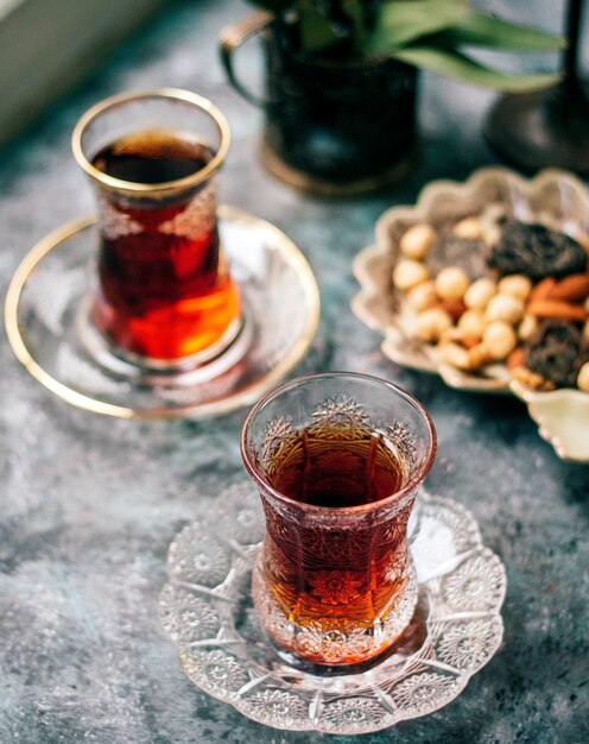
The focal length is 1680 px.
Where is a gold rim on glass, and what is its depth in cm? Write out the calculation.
Location: (152, 95)
Edge pixels: (71, 145), (230, 136)
Apparent size = √((230 - 71)² + (145 - 136)²) = 159 px
True size ≈ 6.1 cm
Distance from the camera = focal length · true size / apparent size = 1680 · 6.1 / 159 = 64.5 cm
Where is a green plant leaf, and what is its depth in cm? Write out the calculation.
Location: (470, 69)
Edge pixels: (393, 52), (556, 81)
Apparent size = √((556 - 393)² + (81 - 52)²) = 166 px
True size ≈ 6.8 cm
Distance from the camera = focal length · true size / apparent size = 1680 · 6.8 / 166 = 68.8 cm
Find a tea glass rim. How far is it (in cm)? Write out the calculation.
Location: (340, 510)
Edge pixels: (240, 443), (435, 446)
Apparent size = √((435 - 240)² + (446 - 443)²) = 195 px
True size ≈ 5.9 cm
Distance from the camera = focal length · true size / apparent size = 1680 · 5.9 / 195 = 50.8 cm
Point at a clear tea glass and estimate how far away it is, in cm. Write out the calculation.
Location: (336, 512)
Edge pixels: (331, 664), (341, 372)
Apparent size = √((341 - 331)² + (664 - 372)²) = 292 px
True size ≈ 9.4 cm
Distance from the camera = focal length · true size / apparent size = 1680 · 9.4 / 292 = 54.1 cm
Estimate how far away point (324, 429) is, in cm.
55.1
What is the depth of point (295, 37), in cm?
70.7
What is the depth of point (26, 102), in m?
0.79
